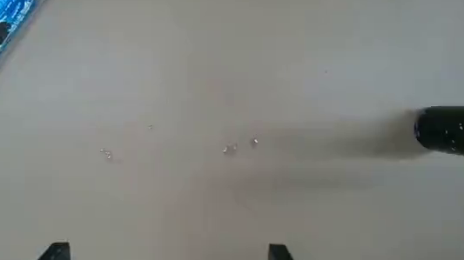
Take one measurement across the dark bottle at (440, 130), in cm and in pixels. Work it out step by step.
Actual span ~ 8.1 cm
Endpoints: (440, 106), (440, 150)
Apparent span = 150 - 106 = 44 px
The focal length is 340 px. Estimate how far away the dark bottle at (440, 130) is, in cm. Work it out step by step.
Depth = focal length * actual span / apparent span = 340 * 8.1 / 44 = 62.6 cm
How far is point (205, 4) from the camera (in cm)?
61.4
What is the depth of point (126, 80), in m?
0.623
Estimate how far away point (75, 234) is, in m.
0.650
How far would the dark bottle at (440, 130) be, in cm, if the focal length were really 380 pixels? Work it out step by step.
Depth = focal length * actual span / apparent span = 380 * 8.1 / 44 = 70.0 cm
